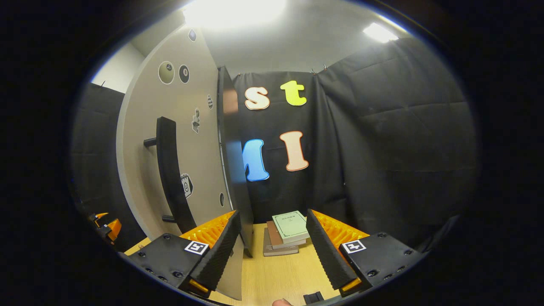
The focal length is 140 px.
**If I'm looking through this camera, how far away is the spot at pixel (350, 181)? Roughly is fine. Tell me briefly.**
Its depth is about 77cm.

**Give the depth of the spot at pixel (317, 157) relative to the camera. Roughly is fine. Tell me briefly.**
It's 93cm away.

**Distance of the spot at pixel (223, 153) from the lens? Roughly is fine. Tell me briefly.**
I'd estimate 39cm.

**Please report the distance between the lens and the spot at pixel (227, 183). Roughly is fine. Tell me briefly.**
Estimated at 39cm.

**Which would the camera see as farther away: the spot at pixel (228, 168) or the spot at pixel (324, 80)? Tell me briefly.**
The spot at pixel (324, 80), it's more distant.

**What's the camera depth reading for the spot at pixel (264, 176)? Roughly is fine. Tell me briefly.**
Its depth is about 88cm.

**Quick check: how far is the spot at pixel (223, 153) from the spot at pixel (264, 176)? Roughly is fine. Tell me briefly.**
About 52cm.

